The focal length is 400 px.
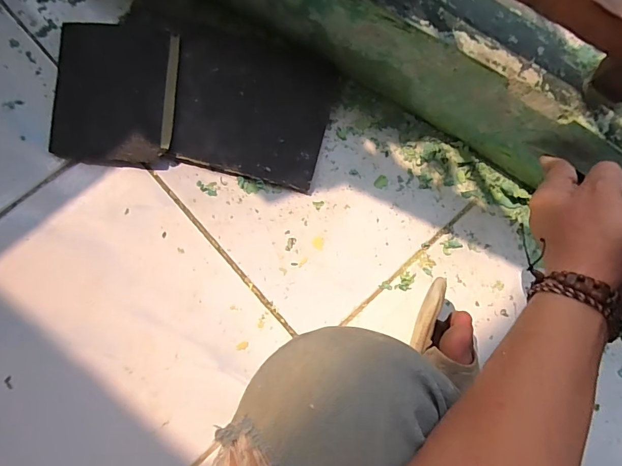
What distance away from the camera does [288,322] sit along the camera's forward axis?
395mm

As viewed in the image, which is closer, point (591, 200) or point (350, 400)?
point (350, 400)

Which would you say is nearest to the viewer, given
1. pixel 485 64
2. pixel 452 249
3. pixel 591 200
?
pixel 591 200

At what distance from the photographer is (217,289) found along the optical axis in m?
0.397

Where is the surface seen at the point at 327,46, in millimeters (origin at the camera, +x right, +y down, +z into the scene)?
(17, -190, 411)

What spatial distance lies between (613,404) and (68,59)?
66.2cm

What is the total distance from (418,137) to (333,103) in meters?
0.099

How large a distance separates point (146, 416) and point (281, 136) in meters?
0.299

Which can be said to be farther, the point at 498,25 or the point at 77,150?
the point at 77,150

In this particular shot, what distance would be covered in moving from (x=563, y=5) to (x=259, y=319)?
350 mm

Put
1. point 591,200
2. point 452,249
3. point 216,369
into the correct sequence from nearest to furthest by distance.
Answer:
point 591,200 < point 216,369 < point 452,249

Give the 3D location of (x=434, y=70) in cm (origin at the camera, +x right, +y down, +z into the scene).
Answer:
(10.9, -14.3, 35.7)

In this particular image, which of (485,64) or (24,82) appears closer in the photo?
(485,64)

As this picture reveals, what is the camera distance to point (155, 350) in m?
0.384

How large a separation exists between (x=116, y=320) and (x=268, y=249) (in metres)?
0.158

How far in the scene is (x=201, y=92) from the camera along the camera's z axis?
0.413 meters

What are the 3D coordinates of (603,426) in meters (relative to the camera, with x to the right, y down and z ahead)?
(0.293, 0.194, 0.405)

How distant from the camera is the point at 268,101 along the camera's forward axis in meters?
0.423

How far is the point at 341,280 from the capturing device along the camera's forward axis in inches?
16.02

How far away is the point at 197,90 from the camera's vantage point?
0.413 m

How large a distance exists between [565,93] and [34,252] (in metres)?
0.487

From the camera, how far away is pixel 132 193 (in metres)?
0.406

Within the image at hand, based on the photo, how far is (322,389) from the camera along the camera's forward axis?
20.4 centimetres
